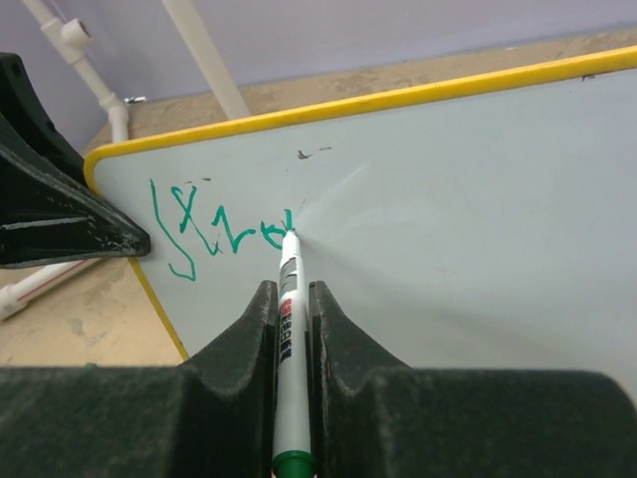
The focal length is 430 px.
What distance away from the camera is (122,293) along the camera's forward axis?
0.476 metres

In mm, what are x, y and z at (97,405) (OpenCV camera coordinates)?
(-17, 13, 33)

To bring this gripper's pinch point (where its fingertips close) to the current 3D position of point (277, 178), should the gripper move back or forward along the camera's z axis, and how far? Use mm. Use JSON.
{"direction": "forward", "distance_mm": 43}

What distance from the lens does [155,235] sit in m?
0.236

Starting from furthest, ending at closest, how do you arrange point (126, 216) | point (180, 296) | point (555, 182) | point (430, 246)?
point (180, 296) > point (126, 216) > point (430, 246) > point (555, 182)

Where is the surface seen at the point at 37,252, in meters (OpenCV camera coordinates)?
(-0.151, 0.007, 0.224)

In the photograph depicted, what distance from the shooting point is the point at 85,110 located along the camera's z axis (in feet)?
2.577

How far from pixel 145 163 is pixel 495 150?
0.157m

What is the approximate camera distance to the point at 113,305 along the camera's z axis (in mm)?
469

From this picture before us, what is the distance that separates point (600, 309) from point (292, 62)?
2.019 ft

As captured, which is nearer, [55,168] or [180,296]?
[55,168]

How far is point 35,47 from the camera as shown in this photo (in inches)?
27.69

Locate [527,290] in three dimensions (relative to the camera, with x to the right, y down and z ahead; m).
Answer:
(0.086, 0.021, 0.181)

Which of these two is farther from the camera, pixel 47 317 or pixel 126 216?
pixel 47 317

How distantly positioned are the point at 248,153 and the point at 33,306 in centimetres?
47.8

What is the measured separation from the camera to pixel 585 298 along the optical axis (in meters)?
0.175

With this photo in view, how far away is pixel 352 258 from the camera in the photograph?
0.659 feet

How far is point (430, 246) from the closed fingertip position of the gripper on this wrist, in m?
0.071

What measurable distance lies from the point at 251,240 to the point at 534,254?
126mm

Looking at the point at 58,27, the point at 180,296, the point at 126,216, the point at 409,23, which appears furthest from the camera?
the point at 58,27

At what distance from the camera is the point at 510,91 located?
144 millimetres

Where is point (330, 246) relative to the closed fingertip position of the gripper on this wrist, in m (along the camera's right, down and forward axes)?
(0.014, -0.025, 0.053)

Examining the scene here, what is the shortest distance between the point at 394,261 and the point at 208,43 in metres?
0.341

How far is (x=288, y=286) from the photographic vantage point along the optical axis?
0.151 meters

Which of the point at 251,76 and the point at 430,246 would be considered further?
the point at 251,76

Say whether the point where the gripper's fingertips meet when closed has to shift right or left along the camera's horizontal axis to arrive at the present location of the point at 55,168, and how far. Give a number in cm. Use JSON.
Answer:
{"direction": "left", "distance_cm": 12.4}

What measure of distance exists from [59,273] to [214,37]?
43.7cm
